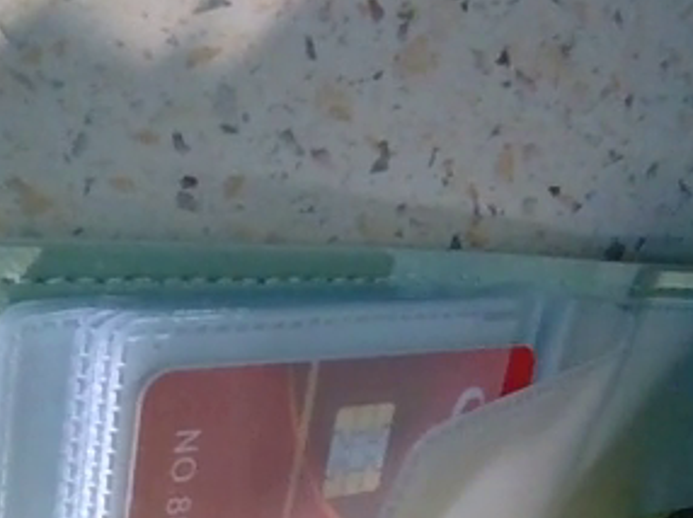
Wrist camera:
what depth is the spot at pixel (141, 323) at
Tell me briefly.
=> 0.089 metres.
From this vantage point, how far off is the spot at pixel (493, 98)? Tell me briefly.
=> 0.118 metres.
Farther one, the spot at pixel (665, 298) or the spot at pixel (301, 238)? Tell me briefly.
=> That would be the spot at pixel (665, 298).
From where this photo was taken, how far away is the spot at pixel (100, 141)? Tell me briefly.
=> About 0.091 metres from the camera.
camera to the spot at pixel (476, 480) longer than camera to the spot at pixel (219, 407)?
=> yes
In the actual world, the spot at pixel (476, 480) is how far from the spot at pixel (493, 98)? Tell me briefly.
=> 0.048 metres or so.
